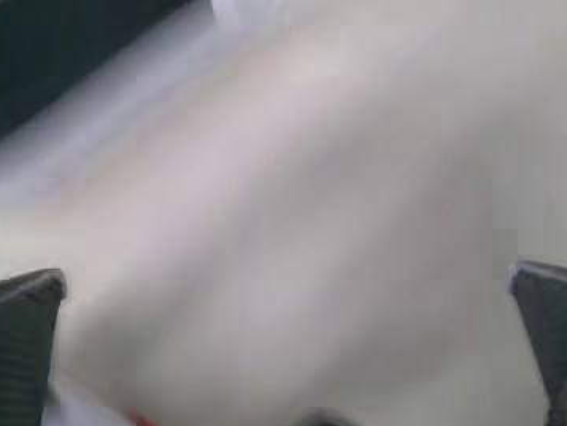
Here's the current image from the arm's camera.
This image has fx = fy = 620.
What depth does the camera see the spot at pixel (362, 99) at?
about 7.6 inches
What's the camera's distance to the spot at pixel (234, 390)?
about 6.1 inches
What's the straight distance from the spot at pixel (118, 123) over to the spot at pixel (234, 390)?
about 3.8 inches
